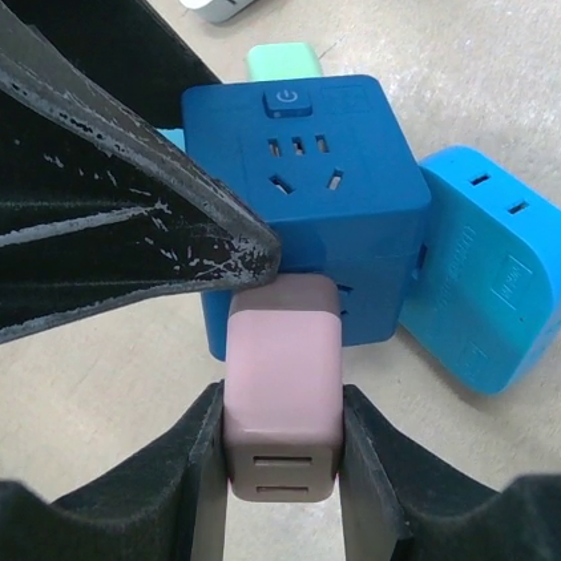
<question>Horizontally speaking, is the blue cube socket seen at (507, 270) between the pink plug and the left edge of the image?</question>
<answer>No</answer>
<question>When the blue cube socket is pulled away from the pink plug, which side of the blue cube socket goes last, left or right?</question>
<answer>Left</answer>
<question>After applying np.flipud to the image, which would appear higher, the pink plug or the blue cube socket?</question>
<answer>The pink plug</answer>
